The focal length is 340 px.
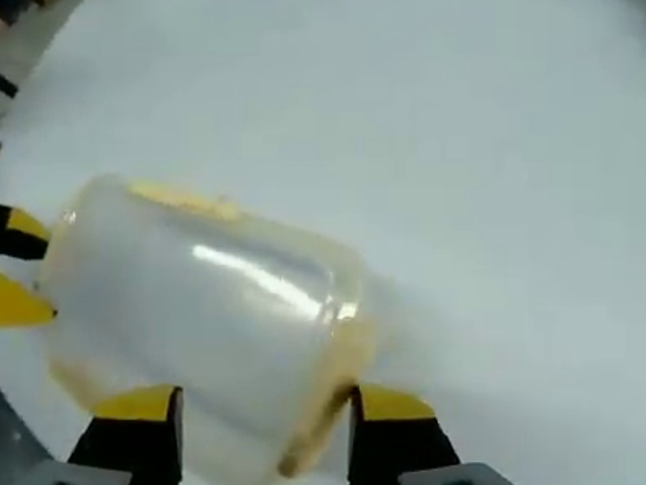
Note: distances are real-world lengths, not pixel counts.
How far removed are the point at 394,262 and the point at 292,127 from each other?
4.61 inches

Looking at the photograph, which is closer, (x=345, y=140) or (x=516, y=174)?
(x=516, y=174)

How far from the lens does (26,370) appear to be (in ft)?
0.741

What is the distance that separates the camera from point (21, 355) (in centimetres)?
23.2

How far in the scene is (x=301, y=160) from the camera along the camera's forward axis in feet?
0.729

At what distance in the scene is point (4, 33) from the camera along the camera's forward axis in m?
2.654

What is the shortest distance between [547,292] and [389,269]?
0.316 ft

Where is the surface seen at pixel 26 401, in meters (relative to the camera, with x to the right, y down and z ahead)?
(-0.277, 0.165, 0.216)

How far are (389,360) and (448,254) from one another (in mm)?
65

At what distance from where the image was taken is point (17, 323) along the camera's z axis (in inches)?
4.56

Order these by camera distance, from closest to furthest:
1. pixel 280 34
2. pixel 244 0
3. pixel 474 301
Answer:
1. pixel 474 301
2. pixel 280 34
3. pixel 244 0

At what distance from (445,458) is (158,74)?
0.370 meters

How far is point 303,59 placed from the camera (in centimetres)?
24.9

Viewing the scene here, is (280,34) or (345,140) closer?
(345,140)

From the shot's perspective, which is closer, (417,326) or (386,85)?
(417,326)

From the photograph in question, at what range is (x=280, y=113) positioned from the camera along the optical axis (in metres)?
0.237

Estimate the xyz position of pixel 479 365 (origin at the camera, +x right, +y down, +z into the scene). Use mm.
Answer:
(86, 65, 164)

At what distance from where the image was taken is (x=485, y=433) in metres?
0.152

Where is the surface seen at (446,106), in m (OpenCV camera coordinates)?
(0.087, -0.089, 0.210)

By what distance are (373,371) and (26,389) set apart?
0.321m

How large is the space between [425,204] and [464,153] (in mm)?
43

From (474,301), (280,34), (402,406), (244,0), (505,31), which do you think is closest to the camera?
(402,406)

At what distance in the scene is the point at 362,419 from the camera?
84 mm
